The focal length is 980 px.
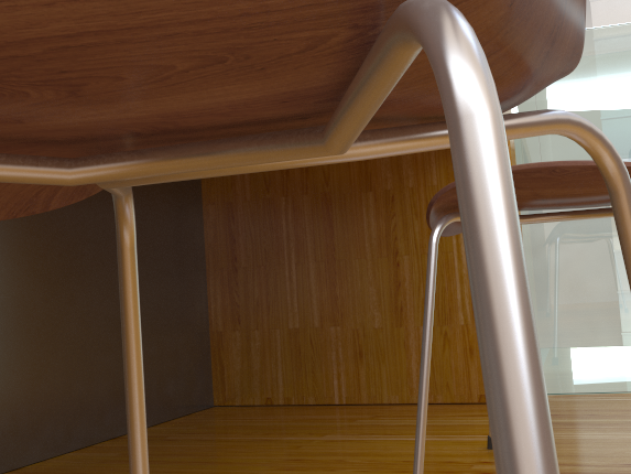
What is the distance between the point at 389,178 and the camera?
6.87ft

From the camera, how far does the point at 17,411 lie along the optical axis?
1652 mm

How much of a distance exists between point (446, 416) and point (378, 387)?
0.24 metres

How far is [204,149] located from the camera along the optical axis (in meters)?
0.39

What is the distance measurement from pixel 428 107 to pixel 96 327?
1561mm

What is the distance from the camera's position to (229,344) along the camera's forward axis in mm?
2244

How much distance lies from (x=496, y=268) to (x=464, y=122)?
32mm

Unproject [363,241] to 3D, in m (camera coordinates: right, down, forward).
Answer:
(0.10, 0.01, 2.12)

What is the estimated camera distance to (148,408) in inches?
79.1

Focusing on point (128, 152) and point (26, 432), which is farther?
point (26, 432)

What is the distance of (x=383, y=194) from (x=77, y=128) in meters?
1.73

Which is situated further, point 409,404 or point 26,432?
point 409,404

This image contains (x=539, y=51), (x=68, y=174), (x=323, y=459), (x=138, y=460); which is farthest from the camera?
(x=323, y=459)

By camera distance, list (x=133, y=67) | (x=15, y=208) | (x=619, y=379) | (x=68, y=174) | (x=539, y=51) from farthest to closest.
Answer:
1. (x=619, y=379)
2. (x=15, y=208)
3. (x=68, y=174)
4. (x=539, y=51)
5. (x=133, y=67)

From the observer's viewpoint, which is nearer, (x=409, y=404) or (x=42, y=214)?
(x=42, y=214)

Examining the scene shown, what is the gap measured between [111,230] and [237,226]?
0.38 metres

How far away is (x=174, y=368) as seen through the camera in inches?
83.2

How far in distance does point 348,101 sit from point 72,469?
143 cm

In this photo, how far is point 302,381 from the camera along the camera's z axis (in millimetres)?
2172

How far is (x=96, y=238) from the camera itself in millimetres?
1886

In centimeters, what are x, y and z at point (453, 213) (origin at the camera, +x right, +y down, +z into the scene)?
(17, -3, 124)

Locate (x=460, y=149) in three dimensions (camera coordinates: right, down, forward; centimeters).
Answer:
(3, -2, 20)

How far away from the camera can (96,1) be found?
9.8 inches
